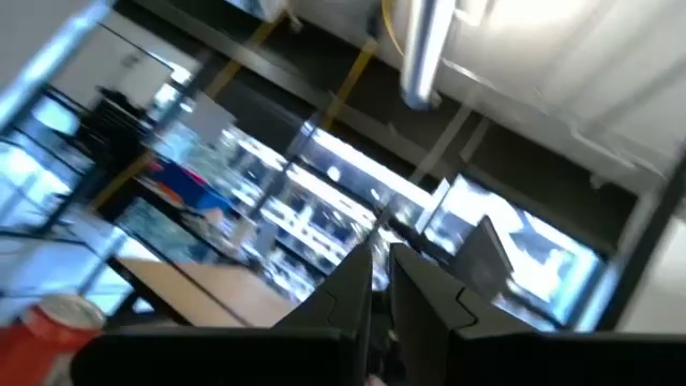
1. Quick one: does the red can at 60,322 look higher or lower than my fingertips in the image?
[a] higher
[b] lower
b
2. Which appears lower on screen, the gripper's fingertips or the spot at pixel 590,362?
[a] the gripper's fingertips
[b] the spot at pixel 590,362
b
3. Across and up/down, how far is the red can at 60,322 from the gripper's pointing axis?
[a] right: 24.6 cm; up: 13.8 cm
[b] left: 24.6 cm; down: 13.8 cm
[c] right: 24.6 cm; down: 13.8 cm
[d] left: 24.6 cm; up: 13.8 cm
b
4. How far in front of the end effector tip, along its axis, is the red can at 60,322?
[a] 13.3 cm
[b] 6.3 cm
a
